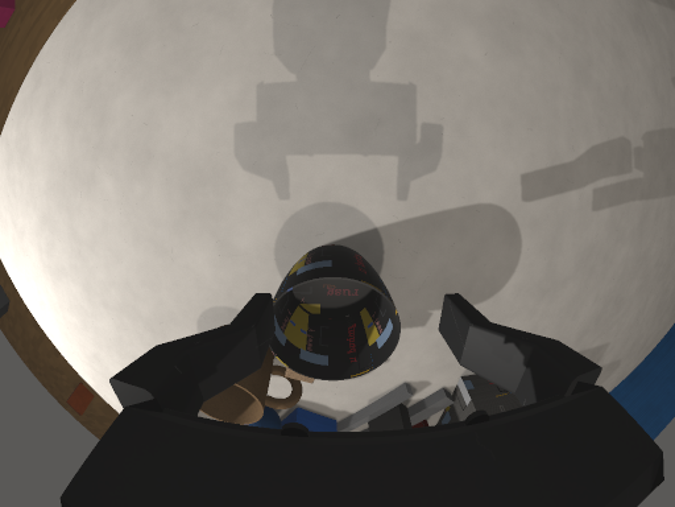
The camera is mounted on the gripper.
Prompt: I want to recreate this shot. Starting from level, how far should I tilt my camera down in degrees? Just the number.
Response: 67

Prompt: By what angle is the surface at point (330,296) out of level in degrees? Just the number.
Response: 0

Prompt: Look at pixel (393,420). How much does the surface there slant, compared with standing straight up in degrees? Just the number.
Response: 0

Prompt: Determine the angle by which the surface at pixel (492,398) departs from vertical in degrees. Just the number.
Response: 0

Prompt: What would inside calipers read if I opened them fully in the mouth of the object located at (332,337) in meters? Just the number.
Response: 0.081

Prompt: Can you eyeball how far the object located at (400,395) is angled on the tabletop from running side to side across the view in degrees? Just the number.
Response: 47

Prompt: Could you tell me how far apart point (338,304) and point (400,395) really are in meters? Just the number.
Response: 0.142

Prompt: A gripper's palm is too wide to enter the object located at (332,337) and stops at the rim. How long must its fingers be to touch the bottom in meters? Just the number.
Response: 0.063

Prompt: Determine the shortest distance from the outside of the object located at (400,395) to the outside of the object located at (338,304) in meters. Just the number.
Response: 0.119

